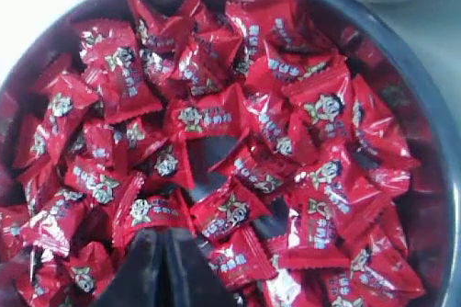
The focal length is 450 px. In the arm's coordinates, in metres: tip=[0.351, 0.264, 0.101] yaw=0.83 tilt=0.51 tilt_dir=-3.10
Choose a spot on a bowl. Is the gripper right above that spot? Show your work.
Bowl: pixel (429, 209)
Where the gripper would land: (238, 210)
Error right in the image ~ 0.077 m
Error up in the image ~ 0.007 m
Image right, in the arm's axes = (cos(yaw), sin(yaw)) = (cos(0.83), sin(0.83)) = (0.675, 0.738)
Image up, in the arm's axes = (-sin(yaw), cos(yaw)) = (-0.738, 0.675)
Move = error right * image right + error up * image up = 0.077 * (0.675, 0.738) + 0.007 * (-0.738, 0.675) = (0.047, 0.062) m
New position = tip + move = (0.351, 0.264) + (0.047, 0.062) = (0.398, 0.326) m
Length of the move = sqrt(0.047**2 + 0.062**2) = 0.078 m
Lined up (within 0.02 m)? 0.078 >= 0.02, so no
